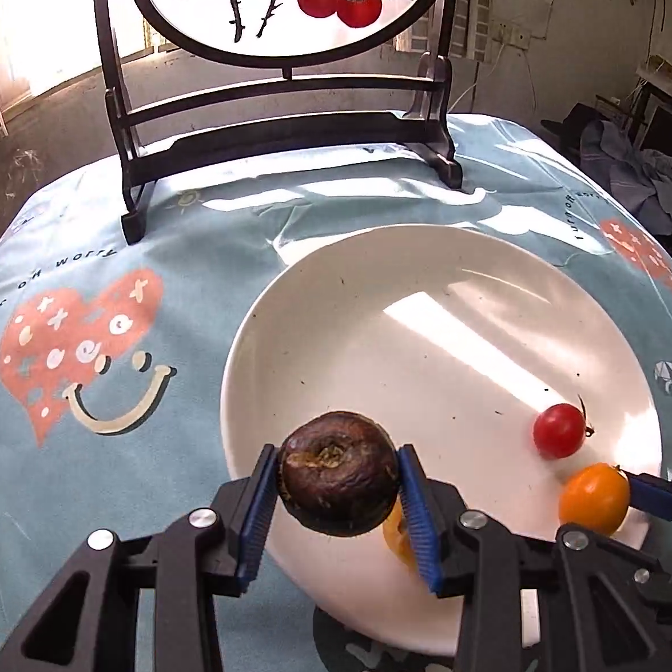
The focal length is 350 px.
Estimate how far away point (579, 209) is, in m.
0.321
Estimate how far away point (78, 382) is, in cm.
18.4
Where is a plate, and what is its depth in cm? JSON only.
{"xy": [443, 334], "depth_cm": 21.4}
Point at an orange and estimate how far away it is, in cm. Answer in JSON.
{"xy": [595, 494], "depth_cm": 11.8}
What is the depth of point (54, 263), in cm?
25.1
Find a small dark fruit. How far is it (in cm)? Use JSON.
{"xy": [338, 463], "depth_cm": 10.5}
